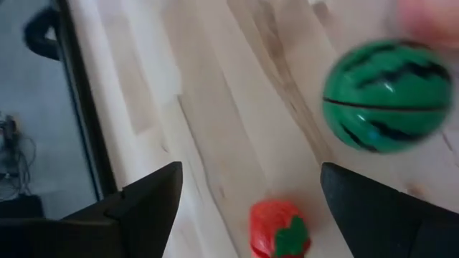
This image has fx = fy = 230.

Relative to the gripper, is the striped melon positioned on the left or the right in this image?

Right.

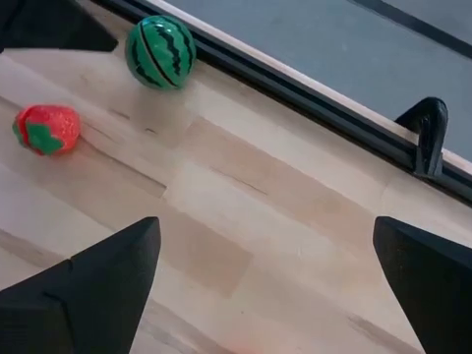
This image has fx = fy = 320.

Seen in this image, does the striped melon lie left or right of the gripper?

Left.

